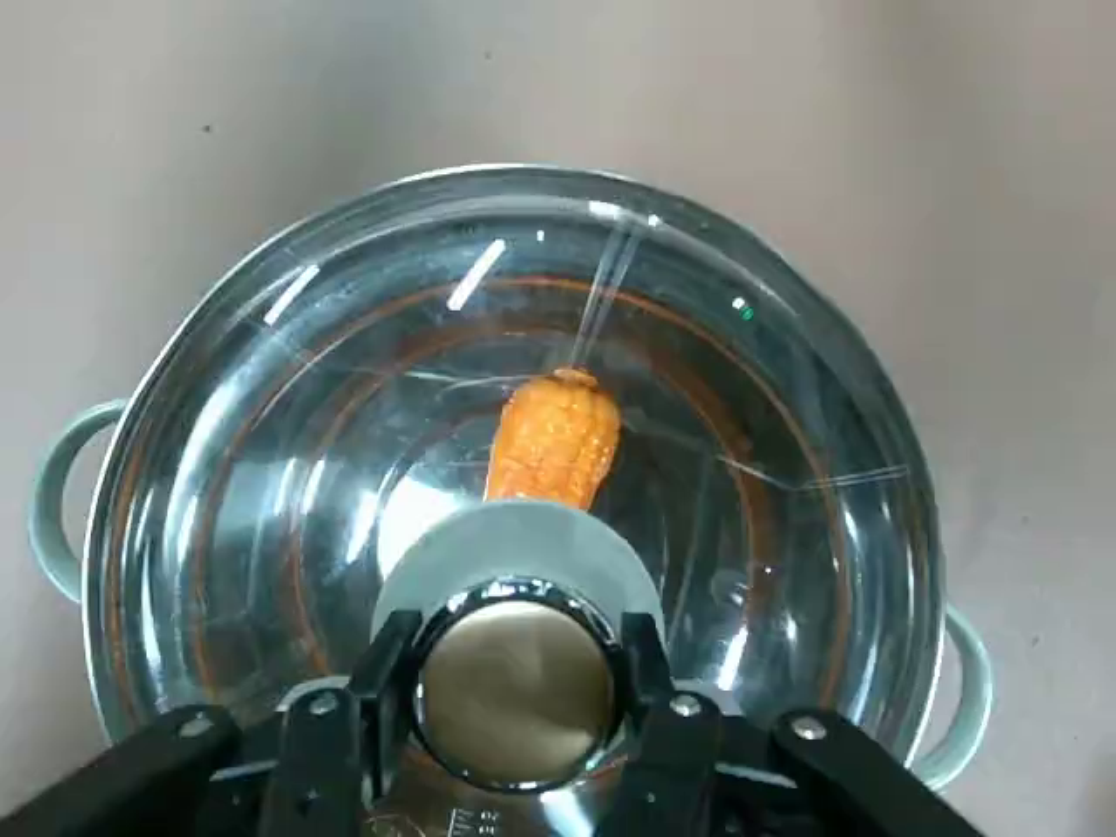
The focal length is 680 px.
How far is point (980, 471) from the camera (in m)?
0.337
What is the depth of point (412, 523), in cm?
23.7
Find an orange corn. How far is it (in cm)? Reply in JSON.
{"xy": [553, 440], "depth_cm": 22.7}
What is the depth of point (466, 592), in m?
0.130
